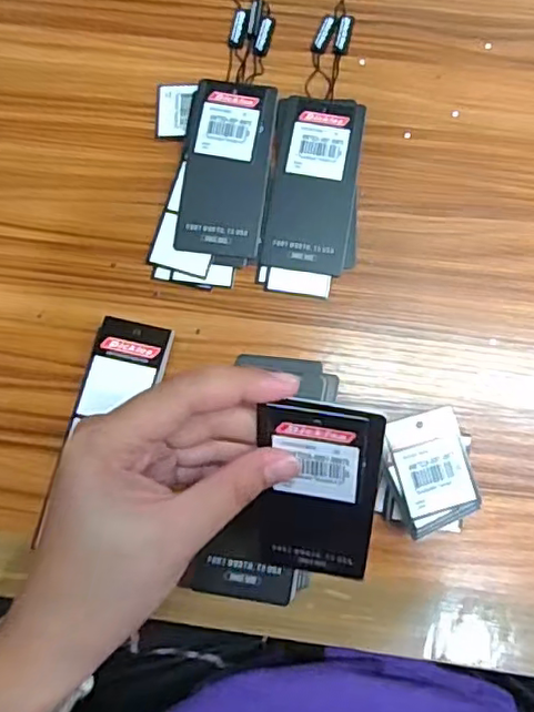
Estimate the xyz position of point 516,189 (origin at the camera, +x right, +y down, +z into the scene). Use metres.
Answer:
(0.151, -0.101, 0.358)

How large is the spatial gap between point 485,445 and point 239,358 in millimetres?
146

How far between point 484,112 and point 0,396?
0.33 m

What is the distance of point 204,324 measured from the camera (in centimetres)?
38.0

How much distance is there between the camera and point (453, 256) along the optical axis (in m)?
0.36

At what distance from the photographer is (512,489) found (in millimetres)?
345

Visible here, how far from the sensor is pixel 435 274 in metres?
0.36

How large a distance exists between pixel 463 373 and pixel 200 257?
16.7 cm

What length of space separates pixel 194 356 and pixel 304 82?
182mm

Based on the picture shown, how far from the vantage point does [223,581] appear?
0.33 m

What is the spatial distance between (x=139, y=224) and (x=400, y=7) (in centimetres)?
22.1

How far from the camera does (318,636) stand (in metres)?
0.36

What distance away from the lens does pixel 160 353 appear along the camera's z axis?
357 millimetres

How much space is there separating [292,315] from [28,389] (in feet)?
0.52

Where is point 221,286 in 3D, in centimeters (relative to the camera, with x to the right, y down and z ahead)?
(-2.5, -4.3, 38.1)

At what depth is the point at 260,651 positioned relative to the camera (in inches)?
17.15

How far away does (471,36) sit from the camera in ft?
1.23

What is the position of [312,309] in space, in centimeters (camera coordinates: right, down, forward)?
(2.8, -2.9, 37.0)
